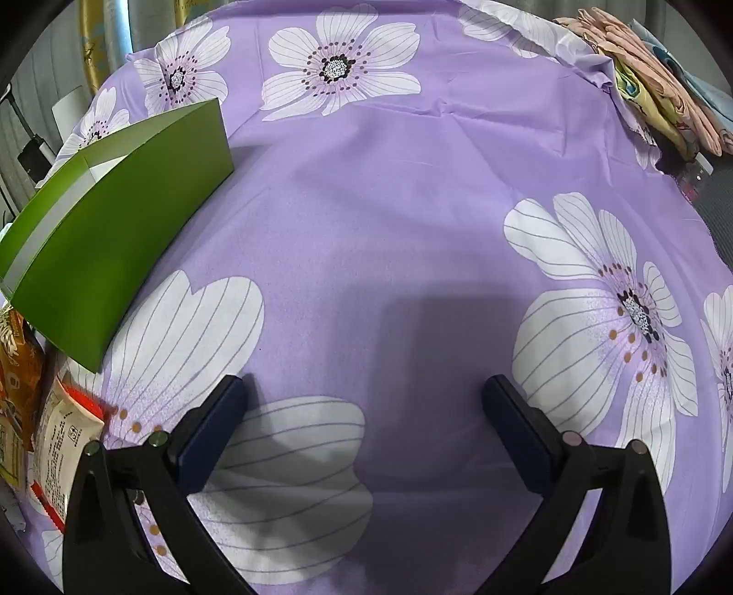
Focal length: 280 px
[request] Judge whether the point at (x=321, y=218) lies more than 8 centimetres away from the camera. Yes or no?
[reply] Yes
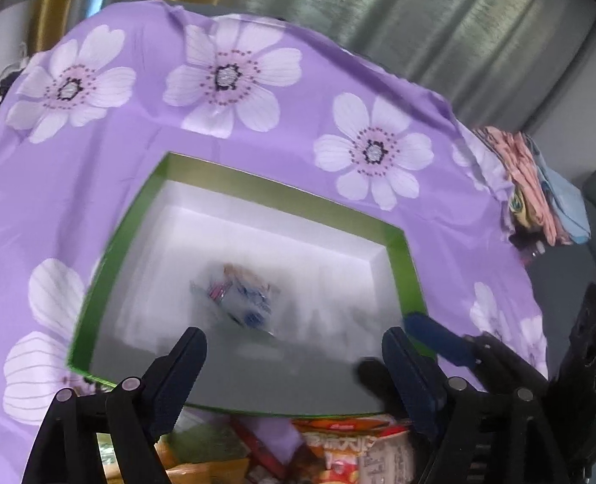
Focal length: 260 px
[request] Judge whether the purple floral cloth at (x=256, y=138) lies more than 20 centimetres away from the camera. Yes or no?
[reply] Yes
